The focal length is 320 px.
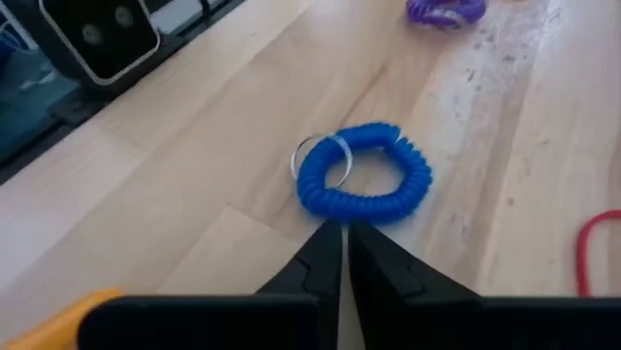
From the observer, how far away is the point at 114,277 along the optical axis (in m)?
0.11

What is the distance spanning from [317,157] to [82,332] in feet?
0.32

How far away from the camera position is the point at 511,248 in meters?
0.11

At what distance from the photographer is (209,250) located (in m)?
0.11

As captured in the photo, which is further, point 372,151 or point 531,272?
point 372,151

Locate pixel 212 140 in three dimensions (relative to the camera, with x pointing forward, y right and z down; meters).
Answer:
(0.144, -0.046, -0.017)

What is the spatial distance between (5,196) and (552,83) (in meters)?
0.26

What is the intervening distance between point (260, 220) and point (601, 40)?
0.22m

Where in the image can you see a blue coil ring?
(360, 216)

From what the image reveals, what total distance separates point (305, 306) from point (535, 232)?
0.369ft

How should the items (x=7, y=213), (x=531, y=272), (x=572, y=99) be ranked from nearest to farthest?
(x=531, y=272) → (x=7, y=213) → (x=572, y=99)

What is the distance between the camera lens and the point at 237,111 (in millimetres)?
155

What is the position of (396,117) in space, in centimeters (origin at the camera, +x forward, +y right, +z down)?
(14.9, 3.9, -2.9)

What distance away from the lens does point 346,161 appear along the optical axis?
0.13 meters

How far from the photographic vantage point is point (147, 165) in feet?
0.45

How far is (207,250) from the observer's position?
113 millimetres

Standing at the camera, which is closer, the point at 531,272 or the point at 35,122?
the point at 531,272

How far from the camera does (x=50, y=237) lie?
0.12 metres
